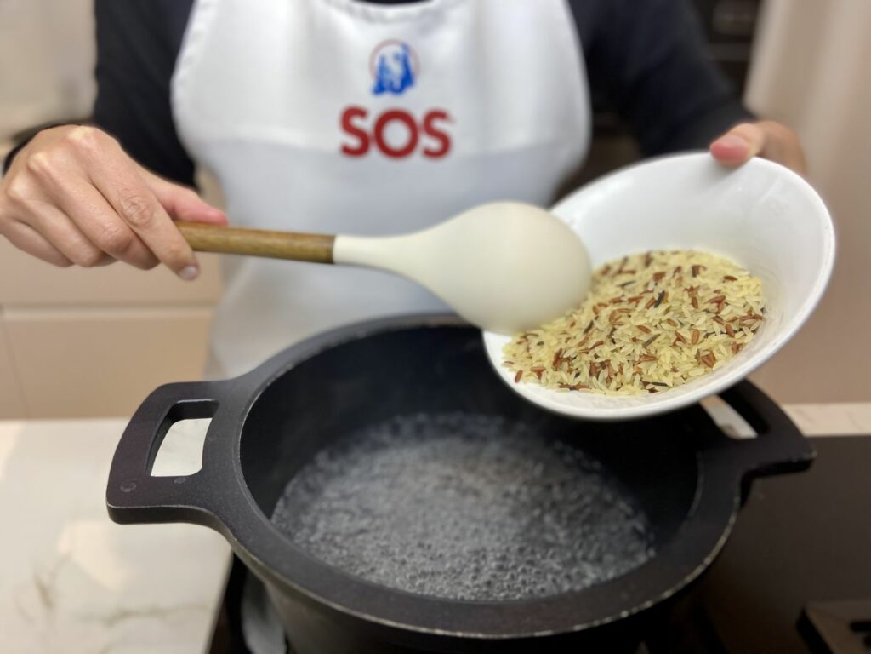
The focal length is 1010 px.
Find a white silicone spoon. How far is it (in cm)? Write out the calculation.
Location: (447, 261)
Edges: (183, 233), (590, 272)
Span in the image = √((590 − 183)² + (272 − 233)²) = 409 px
True span ≈ 21.0 cm
Distance from the camera = focal length × true span / span in the image = 1010 × 21.0 / 409 = 51.9 cm
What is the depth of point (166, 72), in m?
0.670
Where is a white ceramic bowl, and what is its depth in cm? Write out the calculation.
Location: (709, 223)
Edges: (500, 375), (811, 189)
Span in the image = √((811 − 500)² + (375 − 189)²) = 362 px
True span ≈ 17.5 cm
Distance from the camera = focal length × true span / span in the image = 1010 × 17.5 / 362 = 48.8 cm
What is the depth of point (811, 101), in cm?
69.1
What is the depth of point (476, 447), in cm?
58.0
